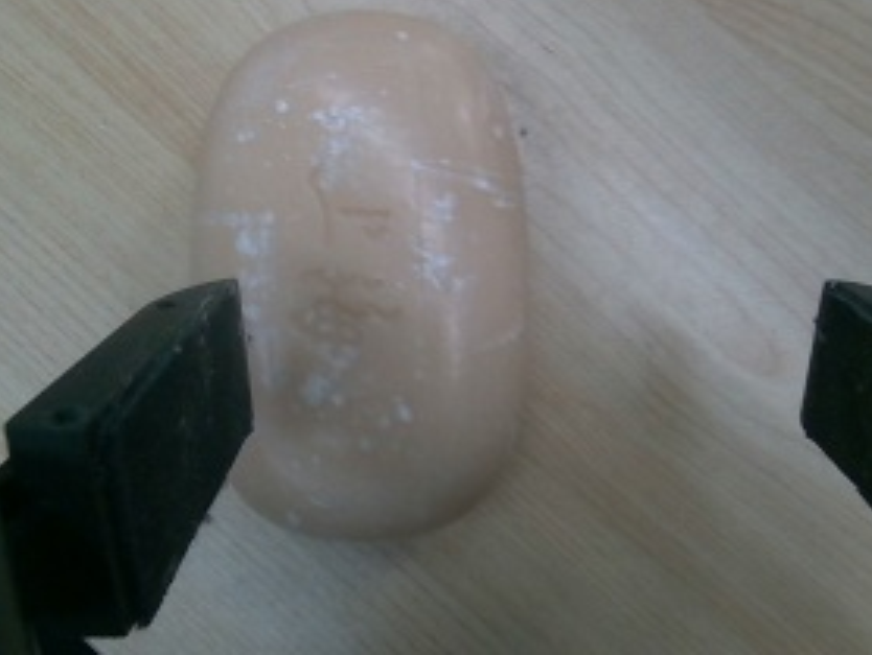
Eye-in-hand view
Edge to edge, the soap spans 5.4 cm.
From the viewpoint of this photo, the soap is 10.7 cm away.
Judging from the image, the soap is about 8.7 cm long.
